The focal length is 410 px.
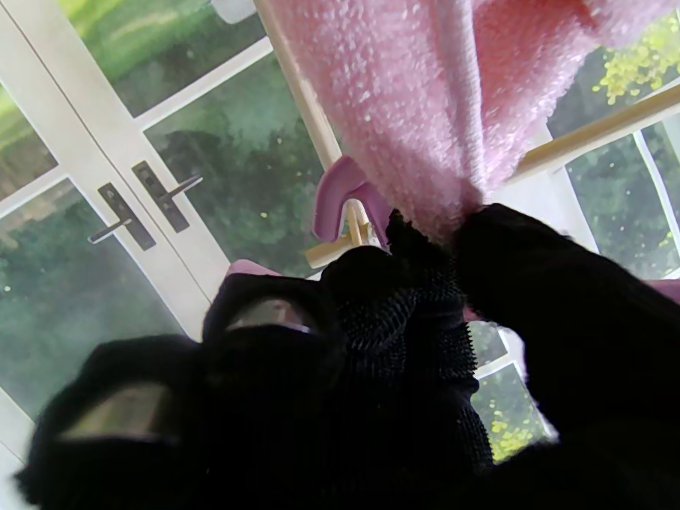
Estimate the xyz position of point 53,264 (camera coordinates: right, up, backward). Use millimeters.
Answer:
(-293, -10, -424)

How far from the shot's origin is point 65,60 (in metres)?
0.372

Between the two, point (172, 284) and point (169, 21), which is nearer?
point (169, 21)

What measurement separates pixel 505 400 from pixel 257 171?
14.90 inches

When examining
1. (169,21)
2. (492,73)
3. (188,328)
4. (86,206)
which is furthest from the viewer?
(188,328)

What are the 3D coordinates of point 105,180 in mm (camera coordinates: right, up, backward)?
(-226, 72, -402)

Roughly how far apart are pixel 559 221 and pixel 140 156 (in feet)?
1.379

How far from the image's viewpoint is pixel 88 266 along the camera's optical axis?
42.6 cm

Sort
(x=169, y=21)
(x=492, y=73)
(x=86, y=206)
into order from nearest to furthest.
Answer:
(x=492, y=73)
(x=169, y=21)
(x=86, y=206)

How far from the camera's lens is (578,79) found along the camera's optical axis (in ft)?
1.291

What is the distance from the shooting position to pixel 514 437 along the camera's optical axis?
486 millimetres

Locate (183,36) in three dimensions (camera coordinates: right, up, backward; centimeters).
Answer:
(-13.8, 19.4, -36.8)

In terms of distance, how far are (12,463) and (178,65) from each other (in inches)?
19.87

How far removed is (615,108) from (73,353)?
2.047 feet

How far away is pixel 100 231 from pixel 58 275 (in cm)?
6.9

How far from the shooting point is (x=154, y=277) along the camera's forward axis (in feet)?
1.419

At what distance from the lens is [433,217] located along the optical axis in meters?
0.100

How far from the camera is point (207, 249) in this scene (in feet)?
1.393

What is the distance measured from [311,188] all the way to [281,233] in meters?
0.055

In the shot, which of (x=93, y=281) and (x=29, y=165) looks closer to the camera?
(x=29, y=165)

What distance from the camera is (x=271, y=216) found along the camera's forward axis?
1.353 ft

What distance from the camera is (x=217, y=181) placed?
1.325 ft
